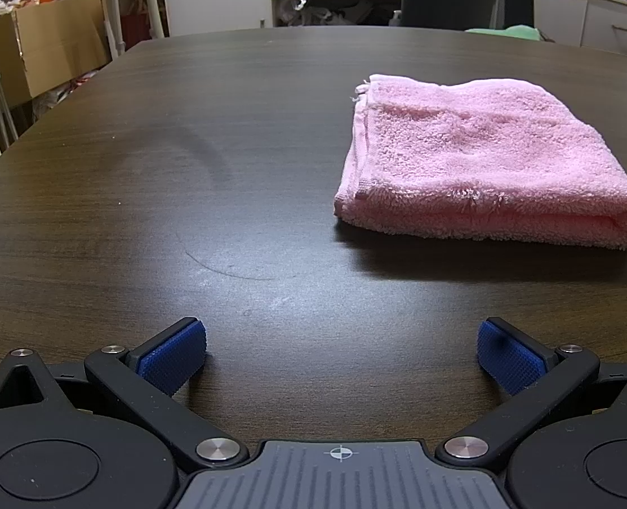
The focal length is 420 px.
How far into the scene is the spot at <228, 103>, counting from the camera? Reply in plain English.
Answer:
The spot at <228, 103> appears at a camera distance of 13.4 in.
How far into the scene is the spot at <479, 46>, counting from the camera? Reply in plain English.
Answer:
The spot at <479, 46> appears at a camera distance of 19.0 in.
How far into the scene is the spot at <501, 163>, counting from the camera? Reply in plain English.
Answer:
The spot at <501, 163> appears at a camera distance of 8.4 in.
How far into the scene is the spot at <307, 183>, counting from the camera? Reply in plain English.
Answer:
The spot at <307, 183> appears at a camera distance of 9.5 in.
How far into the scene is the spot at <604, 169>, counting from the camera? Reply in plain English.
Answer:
The spot at <604, 169> appears at a camera distance of 7.5 in.
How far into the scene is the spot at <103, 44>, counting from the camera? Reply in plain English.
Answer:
The spot at <103, 44> appears at a camera distance of 58.2 in.
